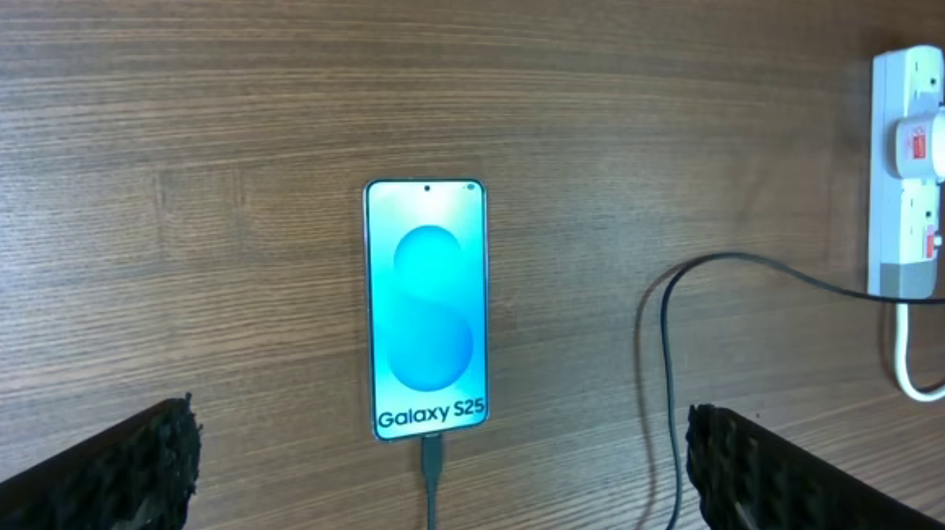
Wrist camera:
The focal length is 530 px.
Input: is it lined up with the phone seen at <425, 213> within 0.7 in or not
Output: no
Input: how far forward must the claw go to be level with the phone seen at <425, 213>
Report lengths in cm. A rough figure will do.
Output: about 20 cm
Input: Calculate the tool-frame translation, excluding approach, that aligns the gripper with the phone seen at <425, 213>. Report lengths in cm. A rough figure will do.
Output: left 2 cm and down 4 cm
